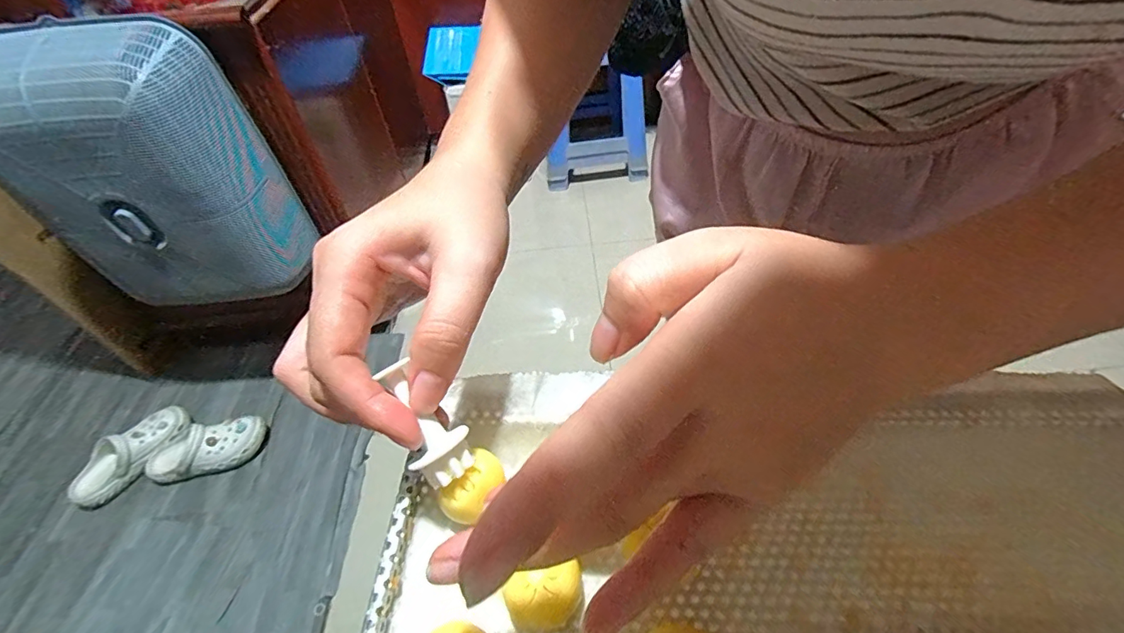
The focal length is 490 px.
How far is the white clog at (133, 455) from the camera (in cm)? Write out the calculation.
Opposite edges: (76, 506), (177, 405)
True size ≈ 33.2 cm
Size in the image = √((177 − 76)² + (506 − 405)²) = 143 px
Depth = focal length × true size ÷ size in the image = 490 × 33.2 ÷ 143 = 113.8 cm
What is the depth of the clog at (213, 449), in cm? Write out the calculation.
Opposite edges: (146, 462), (266, 435)
True size ≈ 28.5 cm
Size in the image = √((266 − 146)² + (462 − 435)²) = 123 px
Depth = focal length × true size ÷ size in the image = 490 × 28.5 ÷ 123 = 113.5 cm
